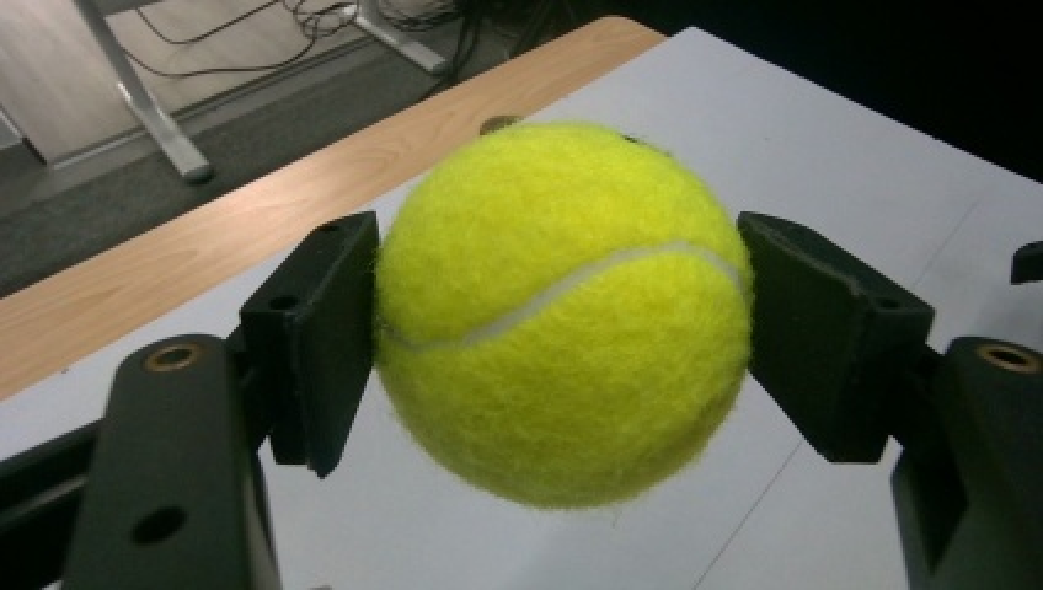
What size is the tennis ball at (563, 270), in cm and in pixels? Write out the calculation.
True size ≈ 5.2 cm
Edge pixels: (563, 124), (563, 507)
Size in the image = 507 - 124 = 383 px
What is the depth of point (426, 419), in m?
0.071
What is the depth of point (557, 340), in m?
0.061
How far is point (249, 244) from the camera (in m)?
0.378
